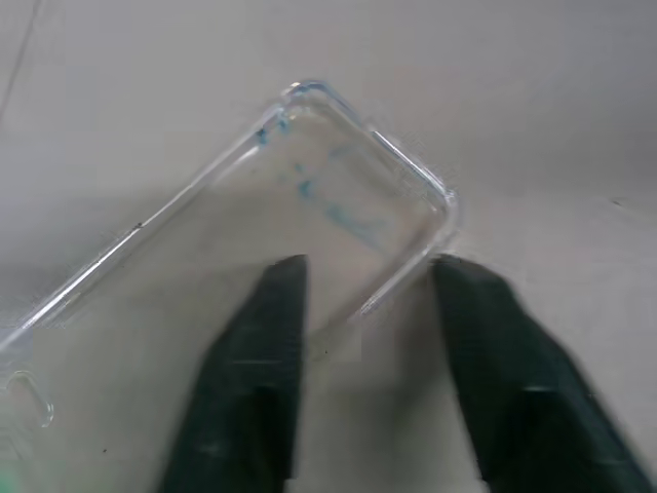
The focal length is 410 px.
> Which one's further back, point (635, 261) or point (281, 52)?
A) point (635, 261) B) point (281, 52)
B
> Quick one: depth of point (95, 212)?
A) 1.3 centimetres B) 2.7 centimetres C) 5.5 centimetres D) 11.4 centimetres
D
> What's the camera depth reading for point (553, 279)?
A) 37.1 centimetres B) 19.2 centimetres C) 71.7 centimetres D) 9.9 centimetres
D
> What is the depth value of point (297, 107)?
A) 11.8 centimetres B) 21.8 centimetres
A
